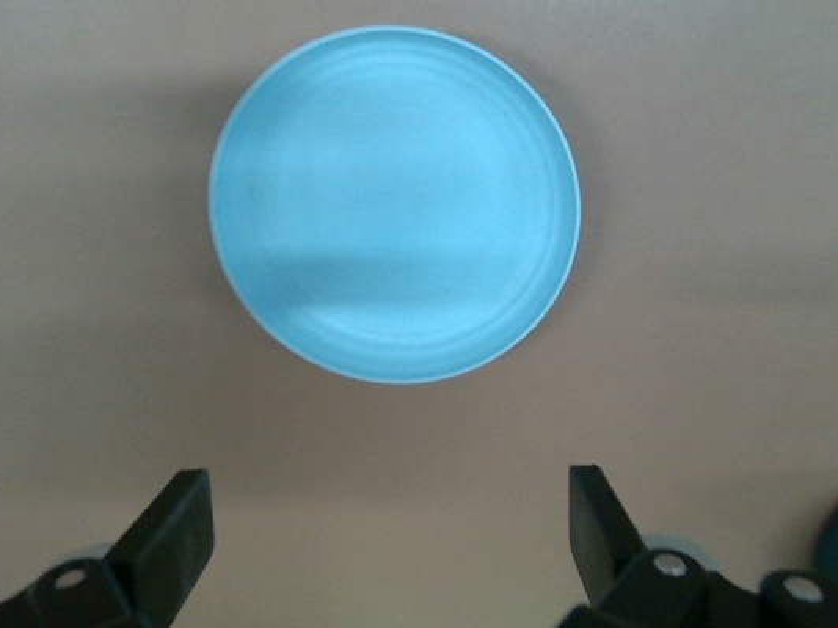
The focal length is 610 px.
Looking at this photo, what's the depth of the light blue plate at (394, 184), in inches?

13.4 in.

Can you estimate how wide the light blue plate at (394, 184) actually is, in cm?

20.4 cm.

